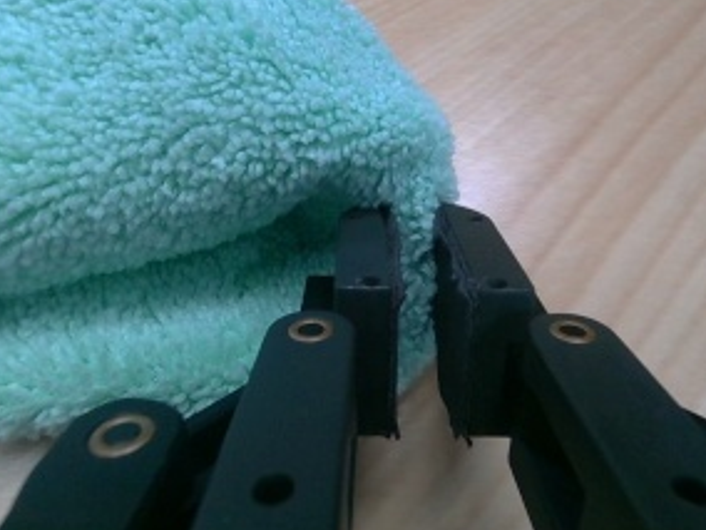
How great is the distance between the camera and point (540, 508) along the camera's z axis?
0.07m

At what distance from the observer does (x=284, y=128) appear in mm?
80

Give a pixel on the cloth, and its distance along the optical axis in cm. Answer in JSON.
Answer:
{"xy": [123, 148], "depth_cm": 7.7}

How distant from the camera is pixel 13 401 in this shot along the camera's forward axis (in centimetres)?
8.0

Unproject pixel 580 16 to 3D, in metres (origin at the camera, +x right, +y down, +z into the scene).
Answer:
(0.068, -0.074, 0.156)

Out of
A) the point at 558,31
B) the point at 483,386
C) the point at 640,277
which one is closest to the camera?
the point at 483,386

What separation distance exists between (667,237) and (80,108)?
12.4 centimetres

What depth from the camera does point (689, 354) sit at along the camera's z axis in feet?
0.37

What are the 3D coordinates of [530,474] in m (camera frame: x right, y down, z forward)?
(0.024, 0.028, 0.072)

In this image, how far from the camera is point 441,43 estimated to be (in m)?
0.15

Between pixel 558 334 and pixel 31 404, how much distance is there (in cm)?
7.5

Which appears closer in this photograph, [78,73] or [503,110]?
[78,73]

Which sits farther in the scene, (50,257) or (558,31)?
(558,31)

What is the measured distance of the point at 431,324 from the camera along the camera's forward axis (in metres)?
0.10

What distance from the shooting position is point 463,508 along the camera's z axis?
0.317ft

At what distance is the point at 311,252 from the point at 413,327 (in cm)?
2.2

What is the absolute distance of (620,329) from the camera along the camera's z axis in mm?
114

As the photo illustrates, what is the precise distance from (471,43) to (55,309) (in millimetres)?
121
